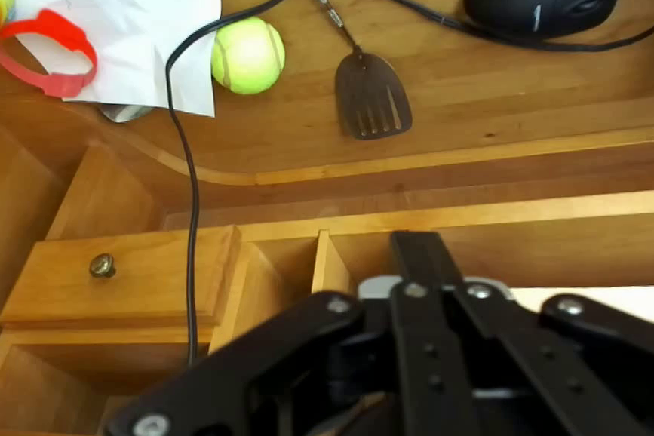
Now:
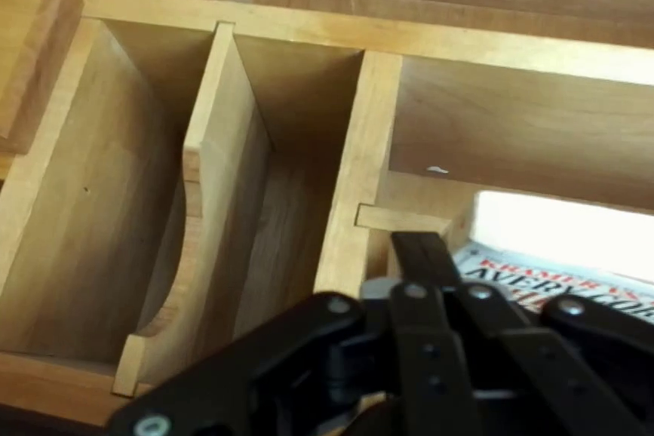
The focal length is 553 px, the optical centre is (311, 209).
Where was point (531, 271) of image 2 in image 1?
hidden
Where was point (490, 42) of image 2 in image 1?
[482, 211]
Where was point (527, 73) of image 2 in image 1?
[509, 224]
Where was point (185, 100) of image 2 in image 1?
[305, 281]
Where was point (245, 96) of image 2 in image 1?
[342, 272]
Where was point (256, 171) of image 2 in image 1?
hidden
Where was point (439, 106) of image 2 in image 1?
[467, 255]
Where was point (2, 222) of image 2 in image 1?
hidden
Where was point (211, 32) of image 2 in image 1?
[316, 237]
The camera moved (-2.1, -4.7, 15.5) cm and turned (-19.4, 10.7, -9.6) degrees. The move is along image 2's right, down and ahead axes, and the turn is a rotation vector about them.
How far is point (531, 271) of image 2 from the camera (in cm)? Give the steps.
Same point in image 1: hidden, so can't triangulate
Estimated depth ≈ 17.2 cm
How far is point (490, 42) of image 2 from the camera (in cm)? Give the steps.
Same point in image 1: (482, 211)
Lens distortion: small
Without the rotation = (482, 211) rotated by (19.4, -10.7, 9.6) degrees = (392, 42)
Parallax in x = 392 - 490 = -98 px
Pixels from centre = 392 - 311 = 81 px
Depth = (focal length * move right - pixels from centre * move ahead) / parallax = (553 * (-2.1) - 81 * 15.5) / (-98) = (-1161.3 - 1255.5) / (-98) = -2416.8 / (-98) = 24.7 cm
